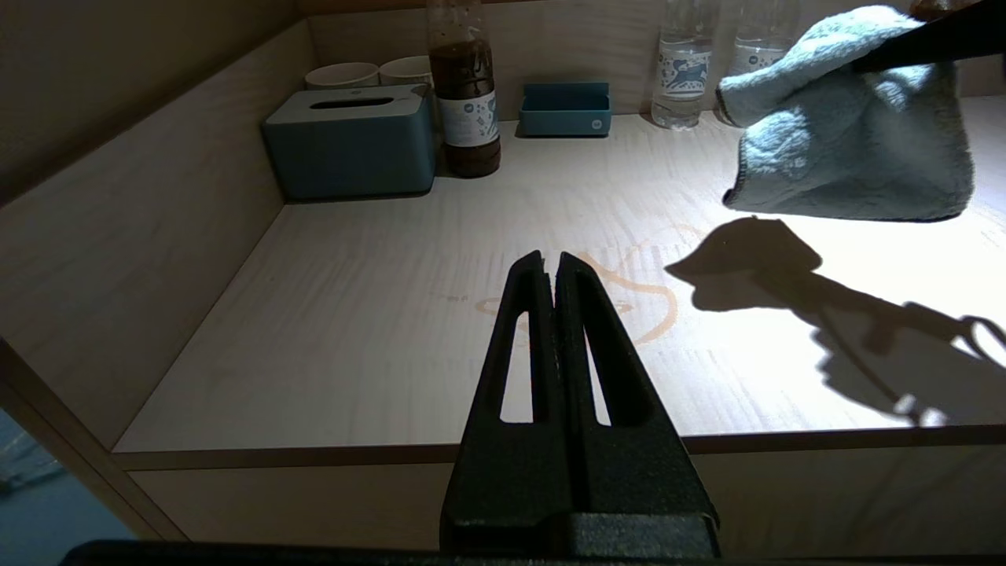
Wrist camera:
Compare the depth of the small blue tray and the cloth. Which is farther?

The small blue tray is farther.

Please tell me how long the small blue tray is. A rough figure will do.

Somewhere around 120 mm.

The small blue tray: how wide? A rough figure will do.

Approximately 75 mm.

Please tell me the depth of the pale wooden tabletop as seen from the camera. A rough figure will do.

About 415 mm.

